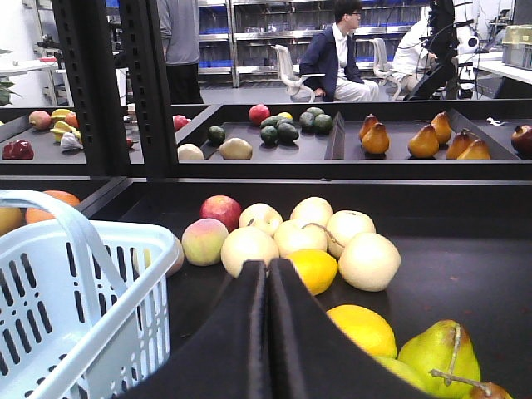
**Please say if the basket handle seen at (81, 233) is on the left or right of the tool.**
left

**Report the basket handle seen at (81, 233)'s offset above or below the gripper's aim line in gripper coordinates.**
7 centimeters down

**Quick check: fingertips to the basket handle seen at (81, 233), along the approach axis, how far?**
16 centimeters

